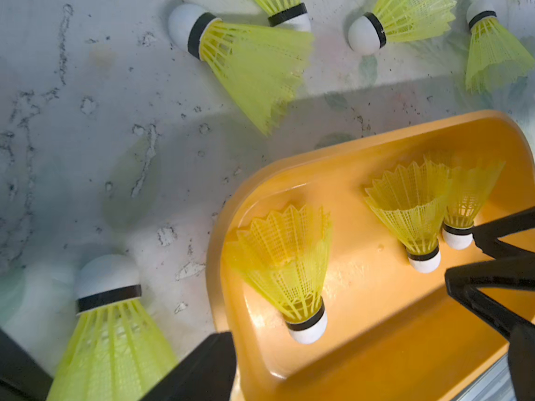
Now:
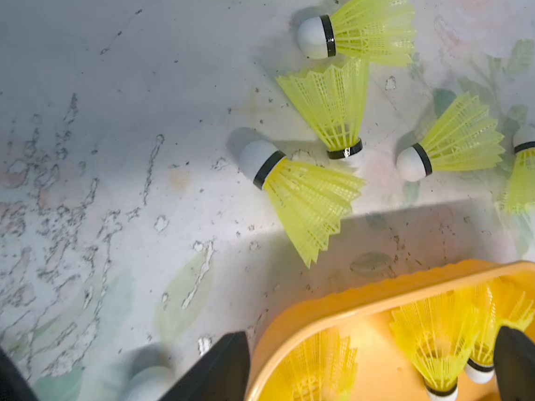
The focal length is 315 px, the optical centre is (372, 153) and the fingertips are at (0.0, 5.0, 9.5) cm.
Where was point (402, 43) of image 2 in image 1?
out of view
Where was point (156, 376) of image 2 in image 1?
[113, 262]
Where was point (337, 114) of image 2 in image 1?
out of view
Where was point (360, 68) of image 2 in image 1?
out of view
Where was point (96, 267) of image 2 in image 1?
[16, 156]
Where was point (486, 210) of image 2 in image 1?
[448, 90]
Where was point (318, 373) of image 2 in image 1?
[297, 252]
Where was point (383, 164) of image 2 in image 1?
[334, 41]
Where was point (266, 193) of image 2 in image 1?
[206, 66]
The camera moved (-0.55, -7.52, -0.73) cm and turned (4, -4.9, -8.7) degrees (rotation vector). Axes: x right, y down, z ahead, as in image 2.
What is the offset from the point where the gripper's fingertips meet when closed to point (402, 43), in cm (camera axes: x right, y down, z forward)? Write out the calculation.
Match in image 1: out of view, so can't triangulate
Estimated depth ≈ 22.6 cm
Right of the camera ≈ 2.2 cm
Down from the camera ≈ -7.4 cm
Offset = (right, down, depth) - fingertips = (2.2, -7.4, 22.6) - (0.0, 5.0, 9.5) = (2.2, -12.4, 13.1) cm
Would the fingertips close on that exact spot? no
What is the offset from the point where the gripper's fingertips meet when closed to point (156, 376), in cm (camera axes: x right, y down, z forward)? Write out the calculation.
Match in image 1: (113, 262)
Lens distortion: small
With the camera's turn undone = (113, 262) rotated by (-4, 4.9, 8.7) degrees = (136, 242)
Parallax in y = 242 - 376 = -134 px
Pixels from centre = 242 - 153 = 89 px
Depth = (focal length · move down - pixels from centre · move ahead) / parallax = (315 · (-7.52) - 89 · (-0.73)) / (-134) = (-2368.8 - (-64.97)) / (-134) = -2303.83 / (-134) = 17.2 cm
Right of the camera ≈ -11.8 cm
Down from the camera ≈ 11.4 cm
Offset = (right, down, depth) - fingertips = (-11.8, 11.4, 17.2) - (0.0, 5.0, 9.5) = (-11.8, 6.4, 7.7) cm
Would the fingertips close on that exact spot? no
